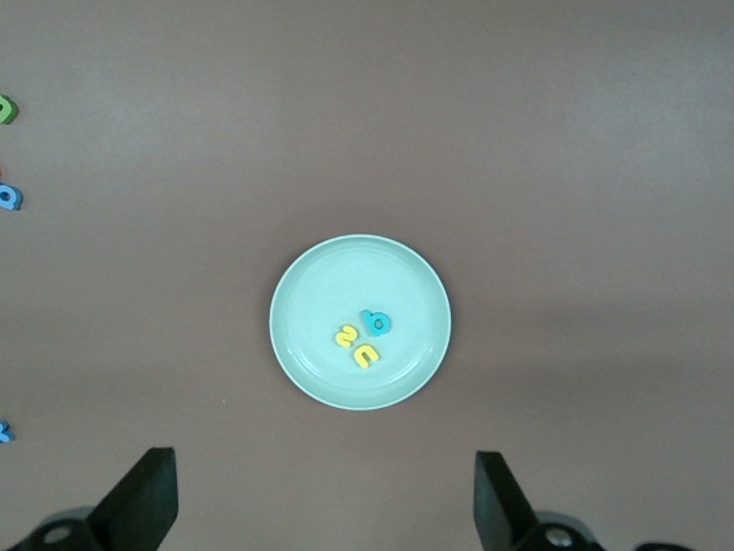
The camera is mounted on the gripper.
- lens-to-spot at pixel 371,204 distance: 55.9cm
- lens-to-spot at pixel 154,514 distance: 13.4cm
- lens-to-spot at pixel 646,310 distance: 58.0cm
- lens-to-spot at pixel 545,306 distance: 57.9cm
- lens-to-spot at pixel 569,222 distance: 56.3cm
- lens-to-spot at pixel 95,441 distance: 60.2cm
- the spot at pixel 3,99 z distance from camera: 52.9cm
